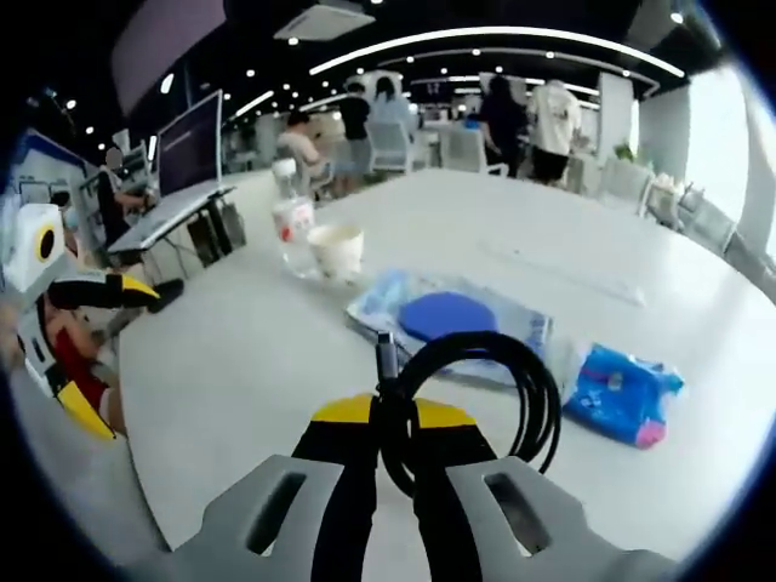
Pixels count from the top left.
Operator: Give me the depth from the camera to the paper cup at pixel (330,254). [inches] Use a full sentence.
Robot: In this image, the depth of the paper cup at pixel (330,254) is roughly 11 inches.
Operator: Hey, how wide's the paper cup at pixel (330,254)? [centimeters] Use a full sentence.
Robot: The breadth of the paper cup at pixel (330,254) is about 6 centimeters.
